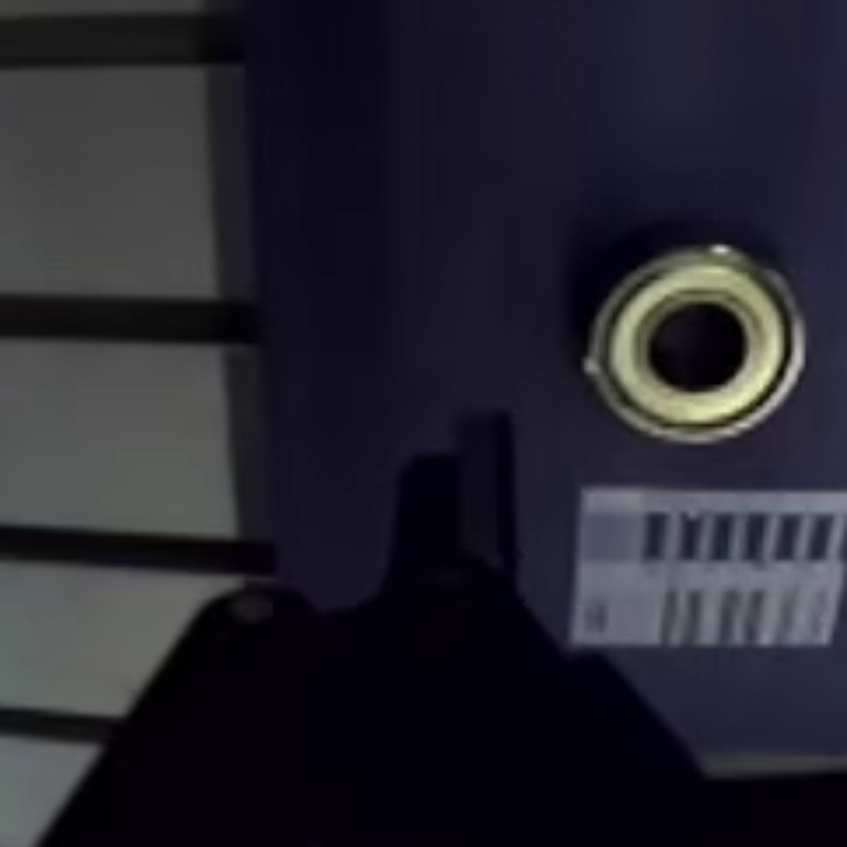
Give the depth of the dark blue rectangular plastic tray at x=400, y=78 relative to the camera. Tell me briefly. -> Close to 20.2cm.
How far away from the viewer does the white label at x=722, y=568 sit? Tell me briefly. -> Around 24.1cm.
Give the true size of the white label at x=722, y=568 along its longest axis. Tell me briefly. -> close to 5.1cm
